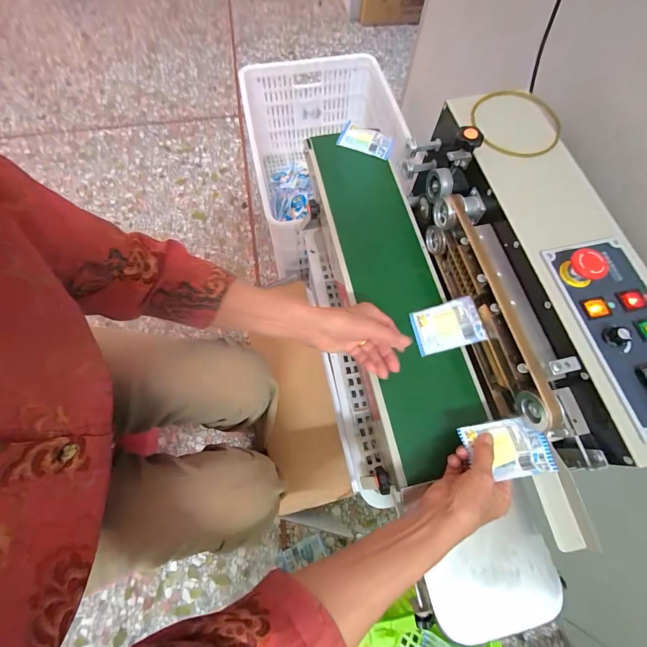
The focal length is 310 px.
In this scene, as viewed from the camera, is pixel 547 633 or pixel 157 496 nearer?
pixel 157 496

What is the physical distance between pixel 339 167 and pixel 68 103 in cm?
138.9

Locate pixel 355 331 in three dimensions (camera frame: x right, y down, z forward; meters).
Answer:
(0.038, 0.009, 0.368)

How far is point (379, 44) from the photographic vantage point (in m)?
1.425

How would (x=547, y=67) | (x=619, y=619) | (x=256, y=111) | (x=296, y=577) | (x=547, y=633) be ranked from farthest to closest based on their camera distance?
1. (x=256, y=111)
2. (x=547, y=67)
3. (x=547, y=633)
4. (x=619, y=619)
5. (x=296, y=577)

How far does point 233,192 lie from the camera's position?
112.9 cm

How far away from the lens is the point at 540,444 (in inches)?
14.72

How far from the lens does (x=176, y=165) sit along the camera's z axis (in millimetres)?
1165

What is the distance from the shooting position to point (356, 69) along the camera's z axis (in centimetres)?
93.7

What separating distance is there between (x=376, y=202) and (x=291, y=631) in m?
0.626

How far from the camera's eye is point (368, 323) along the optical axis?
1.220ft

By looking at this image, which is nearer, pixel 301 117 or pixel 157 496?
pixel 157 496

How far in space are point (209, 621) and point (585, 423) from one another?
42.1cm

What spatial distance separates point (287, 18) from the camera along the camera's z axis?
1445 mm

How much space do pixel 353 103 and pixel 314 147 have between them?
0.587 m

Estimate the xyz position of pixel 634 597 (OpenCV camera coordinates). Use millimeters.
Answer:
(524, 462, 523)

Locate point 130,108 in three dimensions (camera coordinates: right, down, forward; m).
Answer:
(-0.779, -0.866, 1.252)

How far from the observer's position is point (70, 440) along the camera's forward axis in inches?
9.61

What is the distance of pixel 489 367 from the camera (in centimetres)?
44.5

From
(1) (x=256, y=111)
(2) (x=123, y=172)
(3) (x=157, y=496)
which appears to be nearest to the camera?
(3) (x=157, y=496)

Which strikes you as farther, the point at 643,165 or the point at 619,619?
the point at 643,165

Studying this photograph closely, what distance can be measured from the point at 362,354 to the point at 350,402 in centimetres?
20.6

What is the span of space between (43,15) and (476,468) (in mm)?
2378
